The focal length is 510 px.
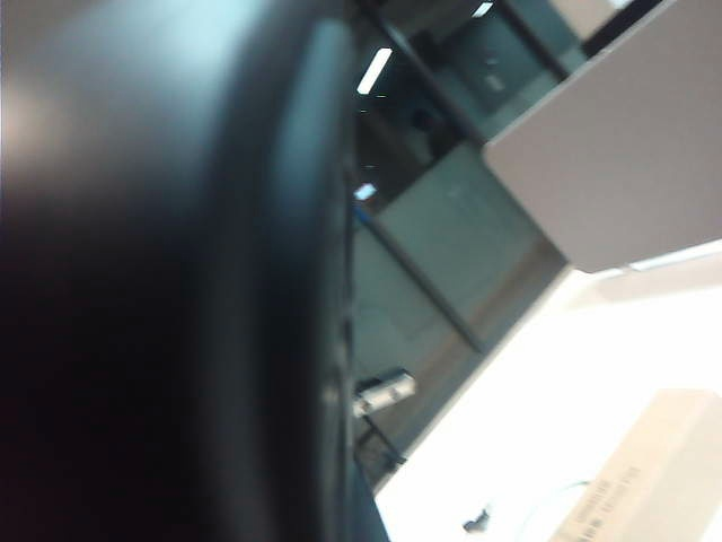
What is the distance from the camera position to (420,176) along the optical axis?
133.65 inches

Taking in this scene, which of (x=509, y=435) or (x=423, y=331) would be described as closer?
(x=509, y=435)

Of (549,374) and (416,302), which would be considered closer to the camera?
(549,374)

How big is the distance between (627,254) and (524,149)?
0.259 m

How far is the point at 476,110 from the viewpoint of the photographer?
3.515m

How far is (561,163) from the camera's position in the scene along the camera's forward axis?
2.801ft

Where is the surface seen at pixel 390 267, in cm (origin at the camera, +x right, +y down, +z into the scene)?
(15.0, -1.5, 328.7)

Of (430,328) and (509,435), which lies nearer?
(509,435)

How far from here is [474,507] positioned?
682 mm

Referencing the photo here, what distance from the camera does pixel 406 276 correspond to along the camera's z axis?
3306 mm

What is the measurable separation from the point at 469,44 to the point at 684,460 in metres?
3.565

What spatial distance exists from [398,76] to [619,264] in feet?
9.163

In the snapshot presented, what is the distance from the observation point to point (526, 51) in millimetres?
3632

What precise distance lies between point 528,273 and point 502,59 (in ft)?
4.931

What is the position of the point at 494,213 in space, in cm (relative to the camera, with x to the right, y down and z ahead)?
(86.7, -37.7, 349.8)

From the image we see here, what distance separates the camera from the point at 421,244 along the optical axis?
10.983ft

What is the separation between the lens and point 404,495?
847 mm

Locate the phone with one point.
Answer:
[158,271]
